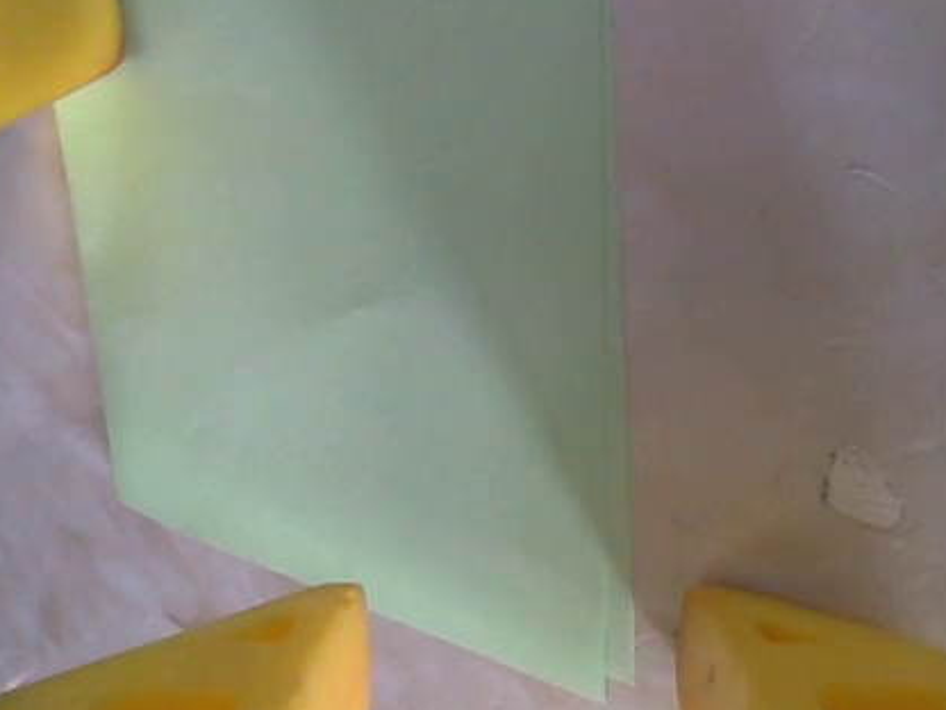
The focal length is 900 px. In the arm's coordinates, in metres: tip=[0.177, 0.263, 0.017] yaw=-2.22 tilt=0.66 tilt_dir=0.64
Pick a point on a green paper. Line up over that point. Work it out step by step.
Green paper: at (339, 167)
Spot straight below the gripper: (579, 588)
Gap right in the image ~ -0.034 m
Gap up in the image ~ 0.045 m
Image right, in the arm's axes = (cos(yaw), sin(yaw)) = (cos(-2.22), sin(-2.22)) = (-0.605, -0.797)
Image up, in the arm's axes = (-sin(yaw), cos(yaw)) = (0.797, -0.605)
Move = gap right * image right + gap up * image up = -0.034 * (-0.605, -0.797) + 0.045 * (0.797, -0.605) = (0.056, 0.000) m
New position = tip + move = (0.177, 0.263) + (0.056, 0.000) = (0.233, 0.263) m
Distance to move = sqrt(0.056**2 + 0.000**2) = 0.056 m
Already lined up (within 0.02 m)? 0.056 >= 0.02, so no
